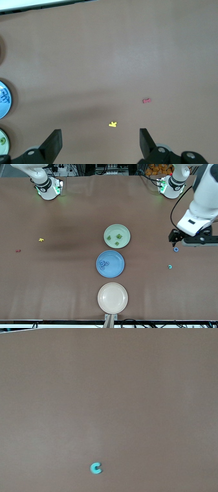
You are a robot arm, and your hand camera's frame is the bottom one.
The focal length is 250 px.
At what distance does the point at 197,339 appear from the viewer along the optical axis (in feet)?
1.92

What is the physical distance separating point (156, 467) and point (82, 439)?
179 millimetres

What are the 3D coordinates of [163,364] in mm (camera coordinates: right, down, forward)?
(124, -102, 585)

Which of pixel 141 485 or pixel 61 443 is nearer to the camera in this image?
pixel 141 485

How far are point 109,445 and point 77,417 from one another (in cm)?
9.9

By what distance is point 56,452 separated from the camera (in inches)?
22.95

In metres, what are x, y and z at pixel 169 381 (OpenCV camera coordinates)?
(0.136, -0.063, 0.576)

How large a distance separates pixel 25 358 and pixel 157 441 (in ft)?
1.24

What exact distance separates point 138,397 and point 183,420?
11.2 cm

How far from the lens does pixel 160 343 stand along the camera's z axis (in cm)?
59.4

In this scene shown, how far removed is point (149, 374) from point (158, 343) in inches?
2.98

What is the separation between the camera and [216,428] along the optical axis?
0.55 metres

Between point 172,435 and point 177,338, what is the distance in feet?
0.74

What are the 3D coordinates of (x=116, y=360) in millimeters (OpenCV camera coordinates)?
(18, -115, 601)

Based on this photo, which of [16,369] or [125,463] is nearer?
[125,463]

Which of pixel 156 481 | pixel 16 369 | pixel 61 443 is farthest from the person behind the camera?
pixel 16 369

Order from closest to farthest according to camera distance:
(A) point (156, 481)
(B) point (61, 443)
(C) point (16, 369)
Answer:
(A) point (156, 481)
(B) point (61, 443)
(C) point (16, 369)

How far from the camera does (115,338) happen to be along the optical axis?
2.003 feet

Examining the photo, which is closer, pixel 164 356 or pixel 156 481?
pixel 156 481

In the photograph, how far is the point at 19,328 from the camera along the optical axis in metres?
0.67

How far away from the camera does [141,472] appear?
54.9 cm

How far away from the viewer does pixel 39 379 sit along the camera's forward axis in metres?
0.62

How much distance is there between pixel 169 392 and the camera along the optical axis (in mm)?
572
